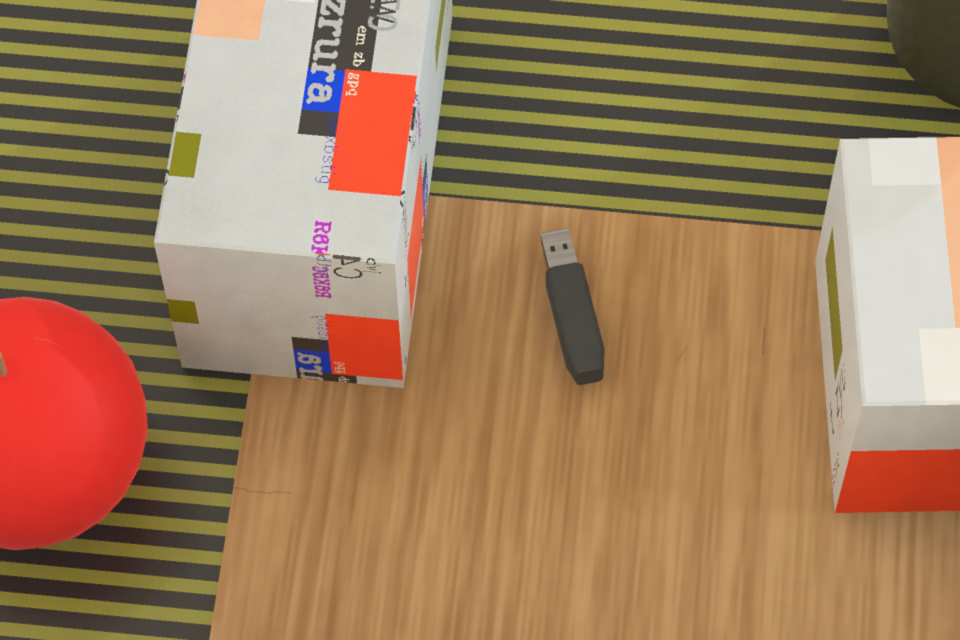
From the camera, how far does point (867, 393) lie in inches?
28.23

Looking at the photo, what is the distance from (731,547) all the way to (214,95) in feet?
0.595

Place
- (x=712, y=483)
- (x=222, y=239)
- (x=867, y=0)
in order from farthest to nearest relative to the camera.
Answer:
(x=867, y=0)
(x=712, y=483)
(x=222, y=239)

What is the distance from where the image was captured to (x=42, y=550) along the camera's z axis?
774 mm

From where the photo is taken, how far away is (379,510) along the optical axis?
2.553 feet

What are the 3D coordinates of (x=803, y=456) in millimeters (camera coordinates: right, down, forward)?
(87, 37, 785)

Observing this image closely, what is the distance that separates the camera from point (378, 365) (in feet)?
2.568

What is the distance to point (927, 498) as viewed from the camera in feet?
2.521

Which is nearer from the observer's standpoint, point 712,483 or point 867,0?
point 712,483

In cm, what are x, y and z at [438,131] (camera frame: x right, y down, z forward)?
(-1.2, -5.4, 83.2)

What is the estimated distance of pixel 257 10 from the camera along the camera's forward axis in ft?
2.503

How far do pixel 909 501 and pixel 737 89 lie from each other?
0.139m

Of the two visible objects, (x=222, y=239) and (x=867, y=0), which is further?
(x=867, y=0)

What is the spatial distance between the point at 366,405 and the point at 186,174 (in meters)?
0.091

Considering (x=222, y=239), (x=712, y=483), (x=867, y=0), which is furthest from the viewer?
(x=867, y=0)

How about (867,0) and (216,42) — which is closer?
(216,42)

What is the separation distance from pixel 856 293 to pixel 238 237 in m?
0.156

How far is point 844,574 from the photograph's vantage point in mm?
769

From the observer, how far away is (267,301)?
0.756 meters

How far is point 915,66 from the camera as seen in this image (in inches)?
32.69

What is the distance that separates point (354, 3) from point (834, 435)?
17.1 cm

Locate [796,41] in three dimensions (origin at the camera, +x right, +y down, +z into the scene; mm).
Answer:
(92, -81, 845)
